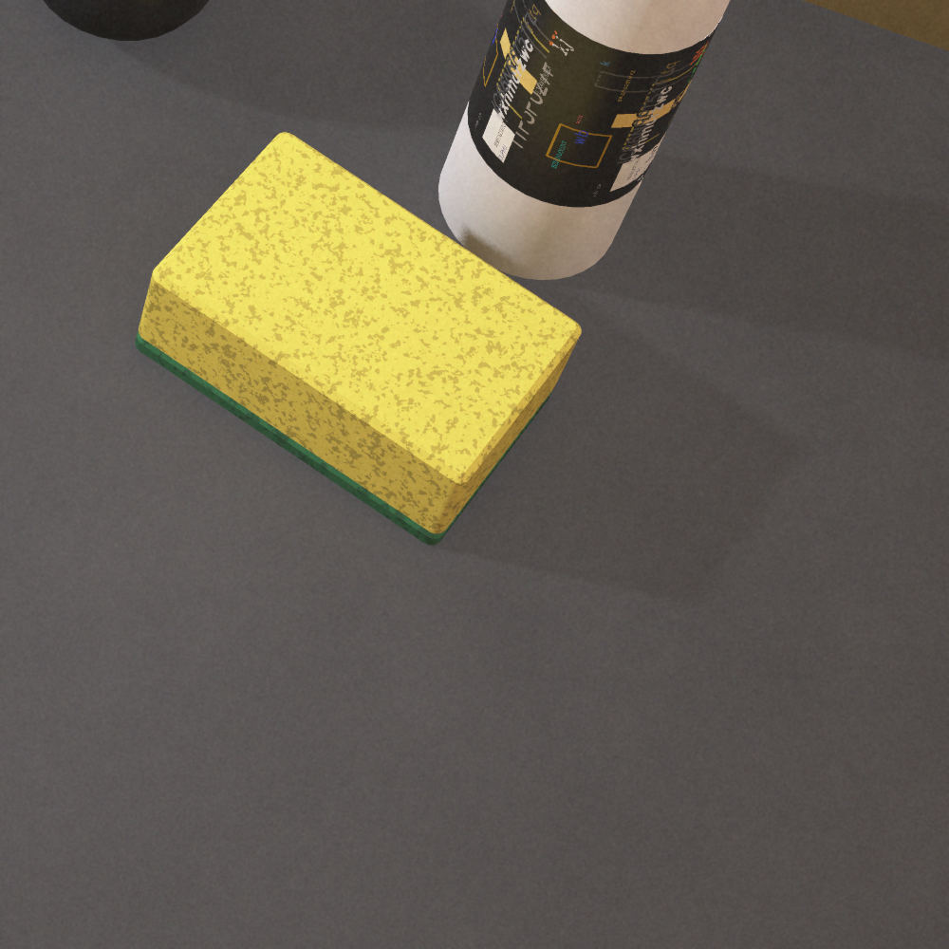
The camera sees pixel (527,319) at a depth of 0.836 meters.
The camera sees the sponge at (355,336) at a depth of 0.818 meters.
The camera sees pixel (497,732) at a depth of 0.809 meters.
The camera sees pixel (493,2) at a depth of 0.951 meters.
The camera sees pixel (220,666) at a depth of 0.798 meters.
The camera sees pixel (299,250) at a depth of 0.829 meters.
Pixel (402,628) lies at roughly 0.819 meters from the camera.
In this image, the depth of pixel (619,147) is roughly 0.839 meters.
